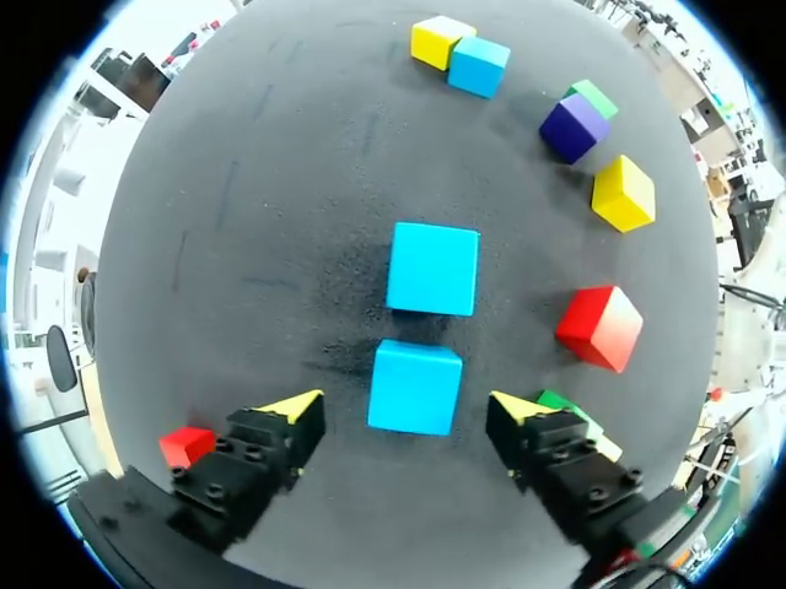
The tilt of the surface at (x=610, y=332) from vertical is 89°.
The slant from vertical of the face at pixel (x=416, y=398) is 90°.
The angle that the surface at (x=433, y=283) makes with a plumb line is 90°.
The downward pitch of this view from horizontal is 86°.
